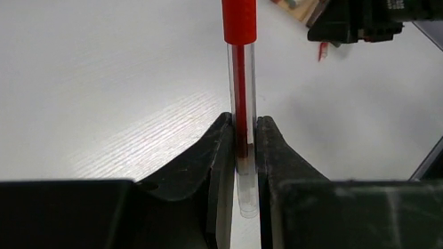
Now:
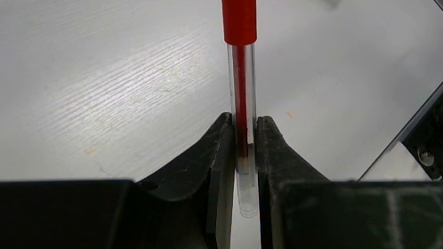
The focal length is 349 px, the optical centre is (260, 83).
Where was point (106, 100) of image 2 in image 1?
[145, 147]
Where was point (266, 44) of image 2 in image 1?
[284, 93]
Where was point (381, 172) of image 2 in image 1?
hidden
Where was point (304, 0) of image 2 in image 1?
[316, 52]
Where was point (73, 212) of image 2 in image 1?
on the gripper
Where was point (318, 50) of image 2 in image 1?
[331, 96]
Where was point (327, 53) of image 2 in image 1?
[340, 99]
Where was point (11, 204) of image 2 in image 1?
on the gripper
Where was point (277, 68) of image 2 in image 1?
[295, 114]
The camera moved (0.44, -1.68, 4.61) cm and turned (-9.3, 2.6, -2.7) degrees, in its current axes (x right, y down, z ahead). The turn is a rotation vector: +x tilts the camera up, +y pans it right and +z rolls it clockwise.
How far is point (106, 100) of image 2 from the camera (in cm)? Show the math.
Match in image 1: (145, 147)
Lens distortion: small
Without the rotation = (145, 147) rotated by (9.3, -2.6, 2.7) degrees = (127, 84)
Disparity in x = 127 − 106 = 21 px
Pixels from centre = 127 − 260 = -133 px
Depth = (focal length × move right − pixels from centre × move ahead) / disparity = (349 × 0.44 − (-133) × 4.61) / 21 = (153.56 − (-613.13)) / 21 = 766.69 / 21 = 36.5 cm
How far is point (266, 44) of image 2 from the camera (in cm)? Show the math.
Match in image 1: (284, 93)
Lens distortion: small
Without the rotation = (284, 93) rotated by (9.3, -2.6, 2.7) degrees = (269, 37)
Disparity in y = 37 − 44 = -7 px, too small to triangulate
Estimated depth ≈ 47.9 cm
